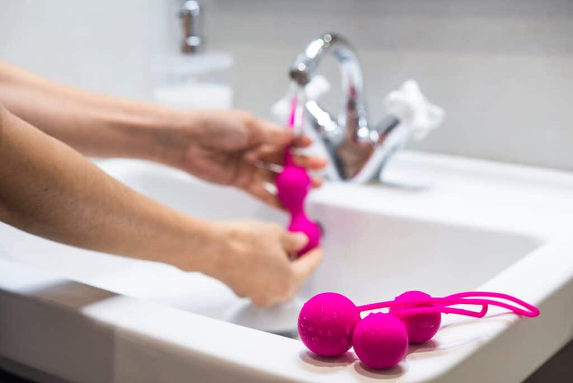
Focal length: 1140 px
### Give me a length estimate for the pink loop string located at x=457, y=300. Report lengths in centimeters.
10.6 centimetres.

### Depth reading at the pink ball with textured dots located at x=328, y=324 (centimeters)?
64.0 centimetres.

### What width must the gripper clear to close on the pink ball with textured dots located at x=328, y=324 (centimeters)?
3.6 centimetres.

